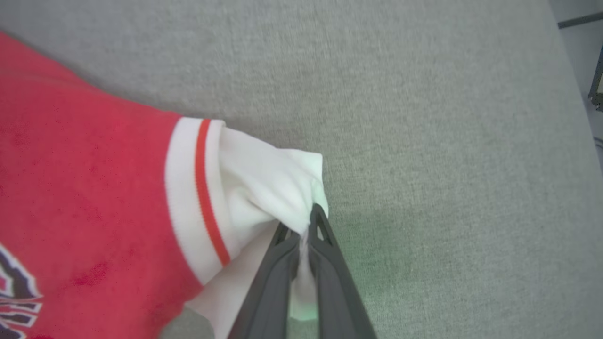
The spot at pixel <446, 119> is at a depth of 15.1 cm.
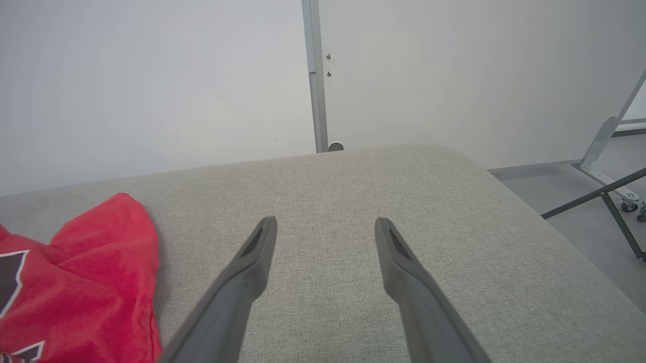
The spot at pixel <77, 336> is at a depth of 17.6 cm.
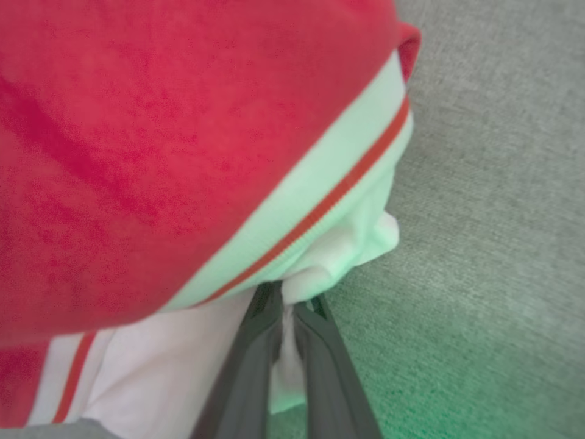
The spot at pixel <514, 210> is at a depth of 10.2 cm.
